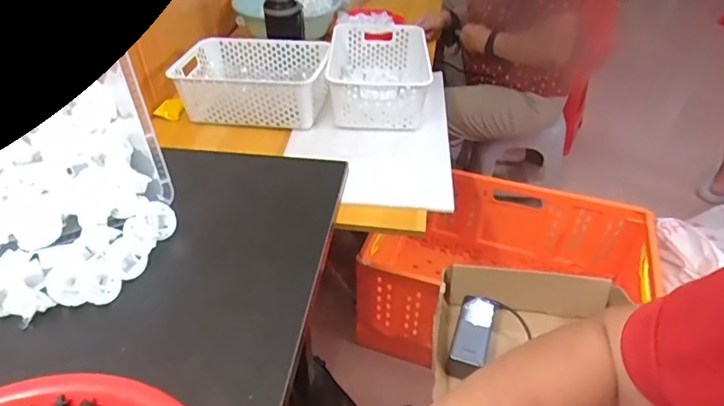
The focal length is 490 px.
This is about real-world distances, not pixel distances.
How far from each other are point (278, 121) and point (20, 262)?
26.30 inches

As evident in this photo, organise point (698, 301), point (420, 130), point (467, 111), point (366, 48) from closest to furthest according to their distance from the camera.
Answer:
point (698, 301) < point (420, 130) < point (366, 48) < point (467, 111)

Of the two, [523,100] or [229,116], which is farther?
[523,100]

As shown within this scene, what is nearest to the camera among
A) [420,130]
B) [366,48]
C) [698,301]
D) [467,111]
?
[698,301]

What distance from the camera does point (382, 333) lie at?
1145mm

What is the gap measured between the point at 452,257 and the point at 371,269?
0.461 meters

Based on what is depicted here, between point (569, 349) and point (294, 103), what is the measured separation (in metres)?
0.766

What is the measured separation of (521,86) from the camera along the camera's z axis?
50.84 inches

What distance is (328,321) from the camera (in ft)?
3.893

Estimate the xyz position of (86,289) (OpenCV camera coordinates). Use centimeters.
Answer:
(-20.4, 6.4, 36.4)

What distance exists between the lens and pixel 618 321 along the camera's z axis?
11.98 inches

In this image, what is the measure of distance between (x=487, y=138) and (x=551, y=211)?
0.274 metres

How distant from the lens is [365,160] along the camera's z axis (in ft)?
3.386

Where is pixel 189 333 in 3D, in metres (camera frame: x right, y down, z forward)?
(-0.130, 0.098, 0.370)

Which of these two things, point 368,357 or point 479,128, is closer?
point 368,357

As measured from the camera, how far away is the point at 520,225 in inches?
51.97

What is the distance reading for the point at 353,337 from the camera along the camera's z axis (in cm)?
120.0

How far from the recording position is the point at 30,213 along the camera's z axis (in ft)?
1.347

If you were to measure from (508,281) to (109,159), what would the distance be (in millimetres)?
637

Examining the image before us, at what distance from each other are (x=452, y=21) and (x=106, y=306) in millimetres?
1263

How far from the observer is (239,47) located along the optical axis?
43.97 inches

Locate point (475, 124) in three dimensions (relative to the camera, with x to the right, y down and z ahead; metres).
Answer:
(0.311, -0.213, 1.341)
